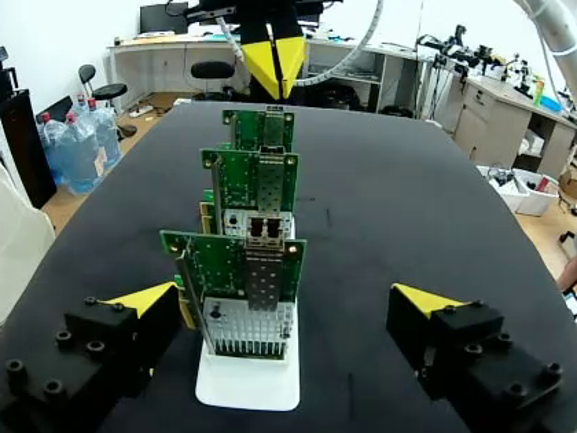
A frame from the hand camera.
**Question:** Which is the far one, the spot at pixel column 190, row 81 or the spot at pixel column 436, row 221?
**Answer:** The spot at pixel column 190, row 81.

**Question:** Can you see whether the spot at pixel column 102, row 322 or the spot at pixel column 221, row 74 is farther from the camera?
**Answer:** The spot at pixel column 221, row 74.

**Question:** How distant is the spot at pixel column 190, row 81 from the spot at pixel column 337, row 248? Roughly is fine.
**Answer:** About 316cm.

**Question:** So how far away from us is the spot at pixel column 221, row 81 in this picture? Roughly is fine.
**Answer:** About 264cm.

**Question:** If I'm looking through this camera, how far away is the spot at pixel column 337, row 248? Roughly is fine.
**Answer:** About 33cm.

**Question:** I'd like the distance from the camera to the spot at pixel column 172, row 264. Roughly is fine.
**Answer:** About 29cm.

